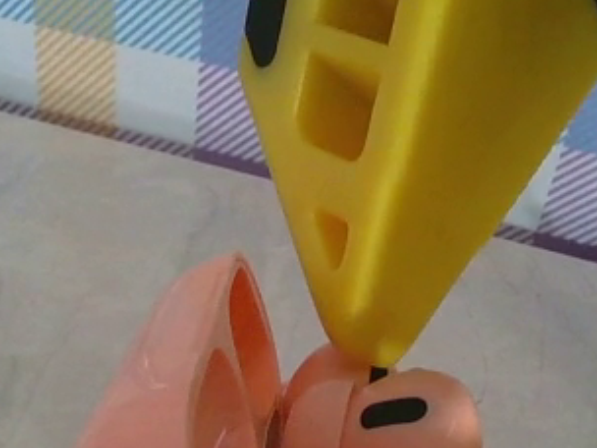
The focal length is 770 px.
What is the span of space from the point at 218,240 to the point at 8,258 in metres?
0.155

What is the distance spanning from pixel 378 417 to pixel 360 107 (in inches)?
1.39

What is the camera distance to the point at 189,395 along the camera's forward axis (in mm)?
66

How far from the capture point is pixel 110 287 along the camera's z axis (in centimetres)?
54.5

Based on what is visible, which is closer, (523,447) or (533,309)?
(523,447)

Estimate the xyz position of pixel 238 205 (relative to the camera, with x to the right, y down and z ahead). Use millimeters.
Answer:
(-51, -16, 677)

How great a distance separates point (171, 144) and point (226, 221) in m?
0.192

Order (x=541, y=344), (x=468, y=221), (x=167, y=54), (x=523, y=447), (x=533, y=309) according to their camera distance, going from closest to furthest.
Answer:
(x=468, y=221)
(x=523, y=447)
(x=541, y=344)
(x=533, y=309)
(x=167, y=54)

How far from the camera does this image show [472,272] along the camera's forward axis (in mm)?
626

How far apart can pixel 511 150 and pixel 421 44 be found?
27 millimetres

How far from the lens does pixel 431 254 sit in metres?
0.091

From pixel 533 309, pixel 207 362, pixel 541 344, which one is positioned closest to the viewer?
pixel 207 362

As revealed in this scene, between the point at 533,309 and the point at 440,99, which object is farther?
the point at 533,309

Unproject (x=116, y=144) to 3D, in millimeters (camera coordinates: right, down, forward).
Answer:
(-172, -75, 751)

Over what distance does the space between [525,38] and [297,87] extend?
28 mm

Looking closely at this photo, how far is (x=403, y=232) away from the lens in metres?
0.084

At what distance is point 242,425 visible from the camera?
0.081 m

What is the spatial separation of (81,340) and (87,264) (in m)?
0.089

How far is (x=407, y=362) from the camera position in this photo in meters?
0.510

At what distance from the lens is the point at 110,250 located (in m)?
0.587

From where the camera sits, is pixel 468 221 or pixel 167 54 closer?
pixel 468 221

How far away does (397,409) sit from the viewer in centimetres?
7.9

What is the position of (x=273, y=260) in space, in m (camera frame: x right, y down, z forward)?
(-0.019, 0.029, 0.604)
